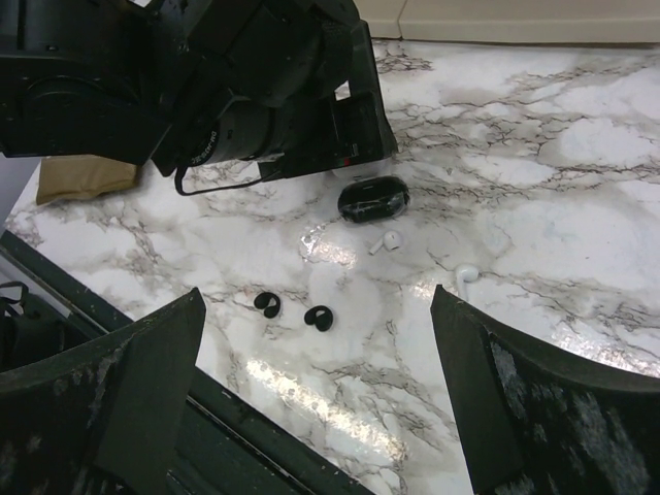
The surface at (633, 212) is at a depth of 30.5 centimetres.
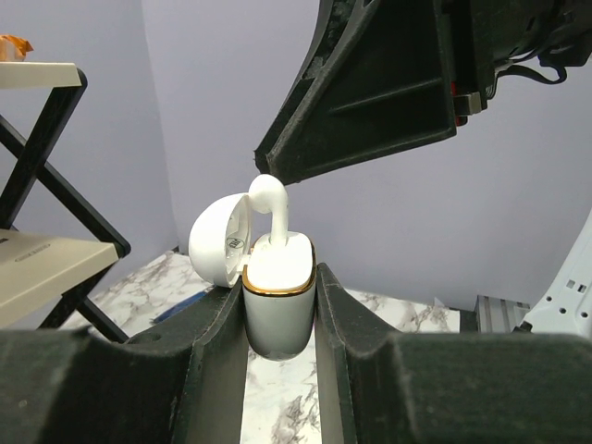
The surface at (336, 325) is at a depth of 8.4 centimetres.
